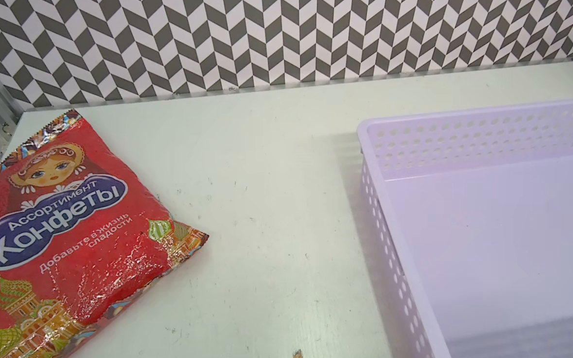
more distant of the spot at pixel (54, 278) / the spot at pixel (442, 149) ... The spot at pixel (442, 149)
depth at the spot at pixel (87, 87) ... 20.6 in
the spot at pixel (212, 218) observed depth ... 14.9 in
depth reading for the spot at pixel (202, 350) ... 11.1 in
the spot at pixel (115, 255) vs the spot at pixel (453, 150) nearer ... The spot at pixel (115, 255)
